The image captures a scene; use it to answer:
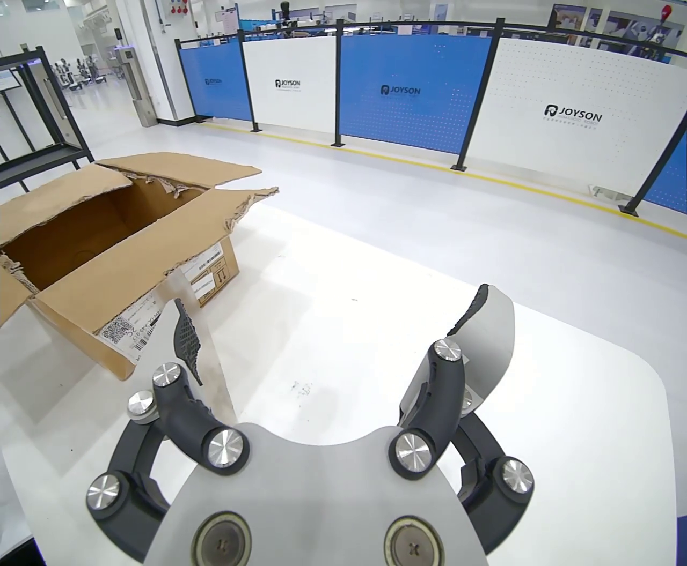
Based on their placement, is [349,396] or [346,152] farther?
[346,152]

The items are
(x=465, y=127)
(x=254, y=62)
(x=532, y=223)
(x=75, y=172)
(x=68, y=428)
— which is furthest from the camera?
(x=254, y=62)

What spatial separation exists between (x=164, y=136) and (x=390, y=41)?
312.0 centimetres

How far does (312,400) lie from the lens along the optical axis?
31.5 cm

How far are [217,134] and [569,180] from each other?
4079 mm

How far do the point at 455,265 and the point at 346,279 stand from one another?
1.236 meters

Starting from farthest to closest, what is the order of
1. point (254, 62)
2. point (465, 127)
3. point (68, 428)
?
point (254, 62), point (465, 127), point (68, 428)

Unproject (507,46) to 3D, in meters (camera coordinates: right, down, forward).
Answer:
(1.419, -1.829, 1.797)

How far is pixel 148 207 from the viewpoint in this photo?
1.501ft

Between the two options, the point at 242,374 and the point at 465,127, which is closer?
the point at 242,374

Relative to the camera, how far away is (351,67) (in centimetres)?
253.3

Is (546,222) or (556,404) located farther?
(546,222)

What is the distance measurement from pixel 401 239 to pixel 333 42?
2.345 meters

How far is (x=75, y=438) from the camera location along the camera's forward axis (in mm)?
285

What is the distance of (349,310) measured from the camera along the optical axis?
41.1cm

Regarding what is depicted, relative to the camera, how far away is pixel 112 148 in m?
3.137

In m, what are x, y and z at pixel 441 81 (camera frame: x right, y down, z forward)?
(1.033, -1.790, 2.189)

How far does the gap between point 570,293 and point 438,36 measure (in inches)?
90.20

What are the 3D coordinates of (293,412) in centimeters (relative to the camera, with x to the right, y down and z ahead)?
(-4.0, 15.7, 30.4)

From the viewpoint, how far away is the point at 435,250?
1572 millimetres

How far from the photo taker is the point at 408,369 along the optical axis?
0.340 meters

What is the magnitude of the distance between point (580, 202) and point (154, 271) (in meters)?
2.974

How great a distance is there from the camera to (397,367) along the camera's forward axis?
1.124 ft
